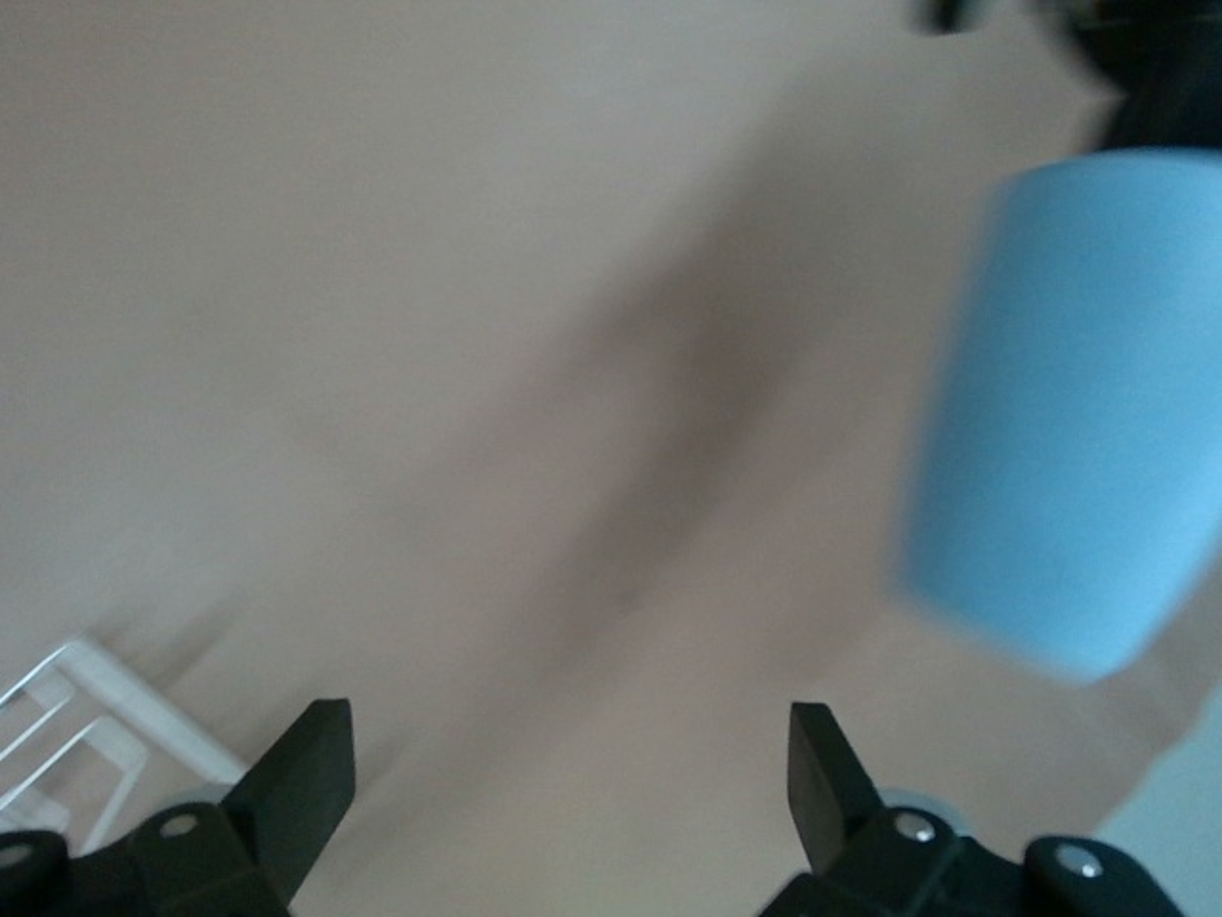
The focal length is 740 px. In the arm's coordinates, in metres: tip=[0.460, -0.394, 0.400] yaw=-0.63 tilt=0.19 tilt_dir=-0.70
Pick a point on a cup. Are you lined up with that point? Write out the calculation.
Cup: pixel (1070, 411)
Where the gripper would land: (500, 497)
Gap right in the image: about 0.173 m
Gap up in the image: about 0.069 m
Image right, in the arm's axes = (cos(yaw), sin(yaw)) = (cos(-0.63), sin(-0.63)) = (0.808, -0.589)
Image up, in the arm's axes = (-sin(yaw), cos(yaw)) = (0.589, 0.808)
Move = gap right * image right + gap up * image up = 0.173 * (0.808, -0.589) + 0.069 * (0.589, 0.808) = (0.180, -0.046) m
Goal = tip + move = (0.460, -0.394) + (0.180, -0.046) = (0.640, -0.440) m
Distance to move = sqrt(0.180^2 + (-0.046)^2) = 0.186 m
Lined up (within 0.02 m)? 0.186 >= 0.02, so no
